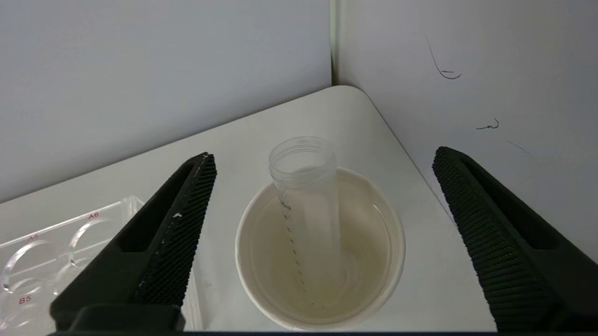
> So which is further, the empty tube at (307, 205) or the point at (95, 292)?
The empty tube at (307, 205).
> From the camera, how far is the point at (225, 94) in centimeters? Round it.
30 centimetres.
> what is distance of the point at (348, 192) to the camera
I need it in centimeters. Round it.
15 centimetres.
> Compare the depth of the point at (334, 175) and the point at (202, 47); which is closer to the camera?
The point at (334, 175).
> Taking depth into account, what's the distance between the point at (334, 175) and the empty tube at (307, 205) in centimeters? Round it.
2 centimetres.
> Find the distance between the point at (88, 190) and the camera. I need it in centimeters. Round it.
28 centimetres.
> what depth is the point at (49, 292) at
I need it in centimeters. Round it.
17 centimetres.
